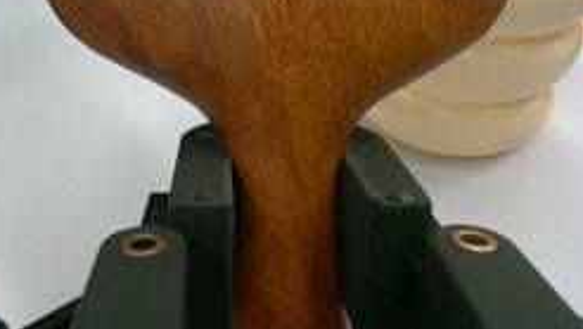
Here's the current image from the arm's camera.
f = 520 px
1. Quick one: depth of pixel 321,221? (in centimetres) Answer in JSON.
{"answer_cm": 9.2}
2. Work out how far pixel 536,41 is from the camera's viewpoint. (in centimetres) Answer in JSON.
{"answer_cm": 22.9}
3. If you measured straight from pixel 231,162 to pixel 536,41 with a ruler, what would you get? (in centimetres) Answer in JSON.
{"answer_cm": 18.4}
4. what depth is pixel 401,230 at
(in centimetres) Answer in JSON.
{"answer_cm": 7.9}
